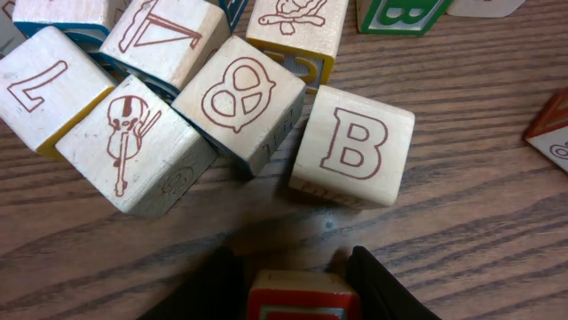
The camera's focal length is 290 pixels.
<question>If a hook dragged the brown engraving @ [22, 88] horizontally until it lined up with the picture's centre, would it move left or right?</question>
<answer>right</answer>
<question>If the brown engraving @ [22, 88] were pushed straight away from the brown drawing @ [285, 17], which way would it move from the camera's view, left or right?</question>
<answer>left</answer>
